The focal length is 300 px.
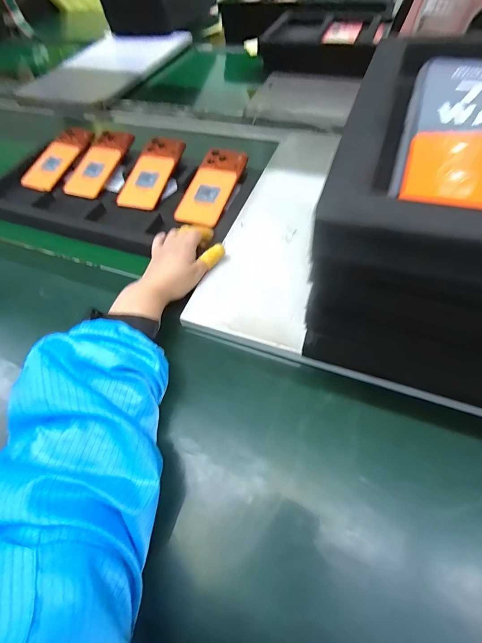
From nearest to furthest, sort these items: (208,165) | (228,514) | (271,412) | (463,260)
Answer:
(463,260) < (228,514) < (271,412) < (208,165)

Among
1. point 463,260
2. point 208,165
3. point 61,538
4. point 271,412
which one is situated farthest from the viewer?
point 208,165

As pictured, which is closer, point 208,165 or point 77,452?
point 77,452

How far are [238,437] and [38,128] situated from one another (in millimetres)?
1608

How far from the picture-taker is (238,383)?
1.141 feet

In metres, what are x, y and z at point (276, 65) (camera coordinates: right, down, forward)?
(0.088, -0.633, 0.748)

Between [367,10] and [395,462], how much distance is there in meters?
1.00

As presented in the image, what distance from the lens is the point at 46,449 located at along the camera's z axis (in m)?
0.25

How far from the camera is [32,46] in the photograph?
1142 mm

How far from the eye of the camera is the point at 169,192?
1.715 feet

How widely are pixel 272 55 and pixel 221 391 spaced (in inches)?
32.98

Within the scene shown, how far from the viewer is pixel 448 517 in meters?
0.26

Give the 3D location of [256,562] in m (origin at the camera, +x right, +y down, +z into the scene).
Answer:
(0.013, 0.204, 0.256)

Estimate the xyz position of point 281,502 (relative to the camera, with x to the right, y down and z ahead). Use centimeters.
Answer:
(3.7, 16.6, 27.7)

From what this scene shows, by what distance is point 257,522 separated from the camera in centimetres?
27.1

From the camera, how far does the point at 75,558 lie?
18.8cm

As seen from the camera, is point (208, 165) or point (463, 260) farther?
point (208, 165)

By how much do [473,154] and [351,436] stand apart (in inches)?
9.64

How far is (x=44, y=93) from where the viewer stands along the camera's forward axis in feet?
2.88

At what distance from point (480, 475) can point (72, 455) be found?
35.3cm

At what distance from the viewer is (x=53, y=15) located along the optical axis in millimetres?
1370

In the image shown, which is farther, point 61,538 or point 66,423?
point 66,423

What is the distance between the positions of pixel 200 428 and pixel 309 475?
117mm
